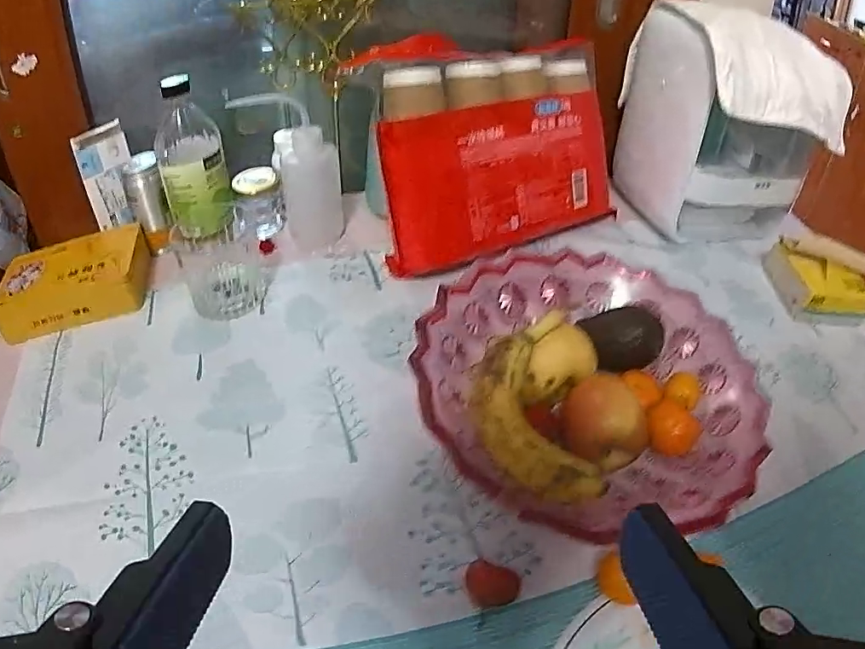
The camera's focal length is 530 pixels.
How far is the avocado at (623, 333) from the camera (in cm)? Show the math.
Physical size ~ 5.1 cm
Edge pixels: (614, 308), (636, 369)
Apparent size = sqrt((636 - 614)**2 + (369 - 308)**2) = 65 px
Distance from the camera = focal length * physical size / apparent size = 530 * 5.1 / 65 = 41.6 cm
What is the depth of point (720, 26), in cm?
38.5
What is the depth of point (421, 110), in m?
0.43
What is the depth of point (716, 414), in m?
0.37
